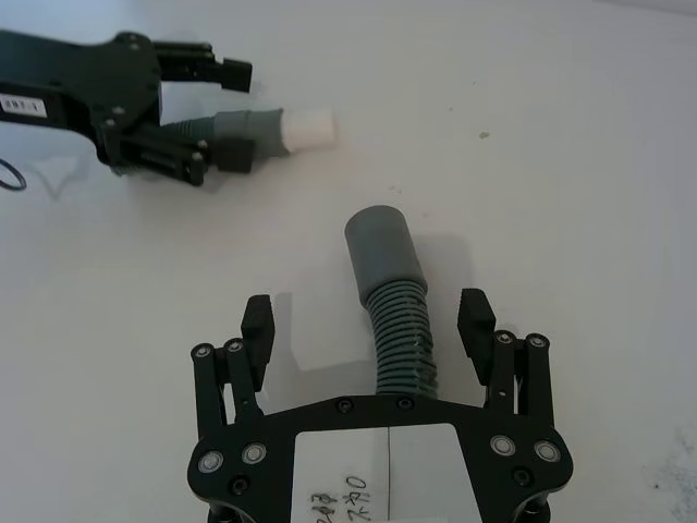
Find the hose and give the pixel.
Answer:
(403,343)

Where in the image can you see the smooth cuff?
(378, 245)

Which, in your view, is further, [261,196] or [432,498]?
[261,196]

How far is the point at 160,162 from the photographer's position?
0.656 feet

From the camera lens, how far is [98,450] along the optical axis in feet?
0.588

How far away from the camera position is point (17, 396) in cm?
19.4

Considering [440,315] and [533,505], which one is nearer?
[533,505]

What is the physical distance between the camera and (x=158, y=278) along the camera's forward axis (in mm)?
223

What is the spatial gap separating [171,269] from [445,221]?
147mm

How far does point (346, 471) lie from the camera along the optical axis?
0.101 meters

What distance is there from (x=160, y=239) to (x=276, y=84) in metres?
0.132

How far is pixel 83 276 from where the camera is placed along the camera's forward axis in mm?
229

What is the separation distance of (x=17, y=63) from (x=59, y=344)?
128mm

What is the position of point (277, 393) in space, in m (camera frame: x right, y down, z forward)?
(-0.030, 0.057, 0.186)

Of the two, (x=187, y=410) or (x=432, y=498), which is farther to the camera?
(x=187, y=410)

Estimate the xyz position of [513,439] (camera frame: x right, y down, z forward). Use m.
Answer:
(0.042, 0.045, 0.107)

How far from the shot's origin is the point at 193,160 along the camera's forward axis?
198 millimetres

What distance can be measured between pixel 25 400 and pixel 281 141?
0.176 m

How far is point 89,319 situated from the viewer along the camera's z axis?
0.703 feet
